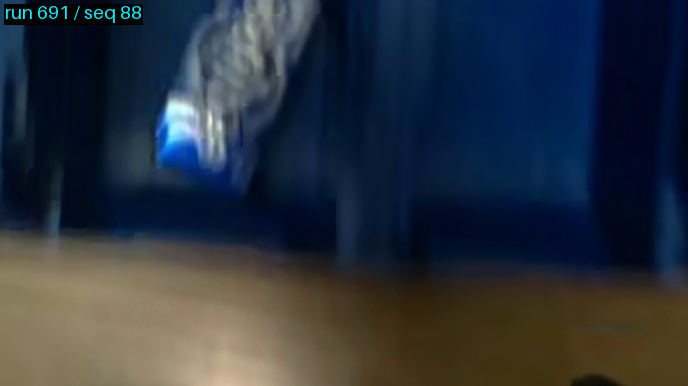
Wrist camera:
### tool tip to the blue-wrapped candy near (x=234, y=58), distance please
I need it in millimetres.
132 mm.

